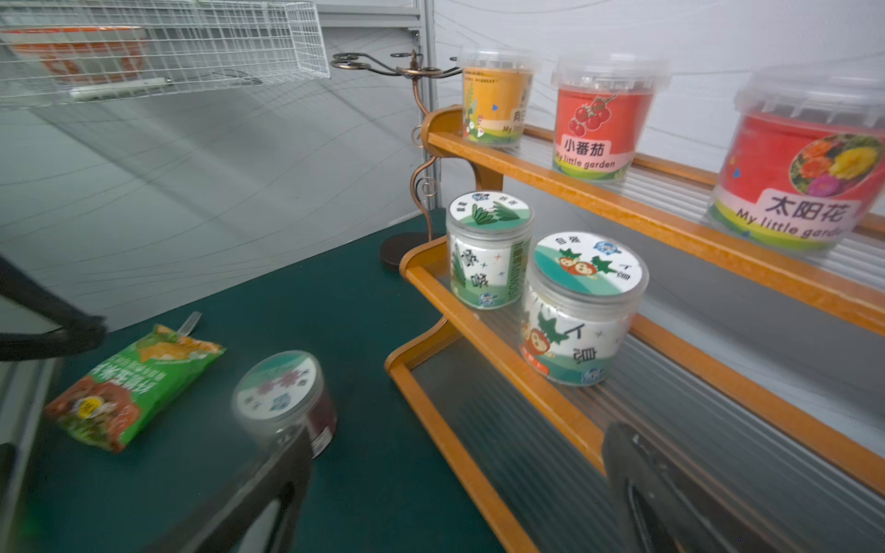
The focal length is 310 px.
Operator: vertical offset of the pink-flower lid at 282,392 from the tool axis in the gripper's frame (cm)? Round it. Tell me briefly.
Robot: The gripper should go 16 cm down.
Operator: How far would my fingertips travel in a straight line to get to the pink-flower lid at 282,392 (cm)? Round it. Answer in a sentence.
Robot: Distance from the claw tips to the pink-flower lid at 282,392 is estimated at 30 cm.
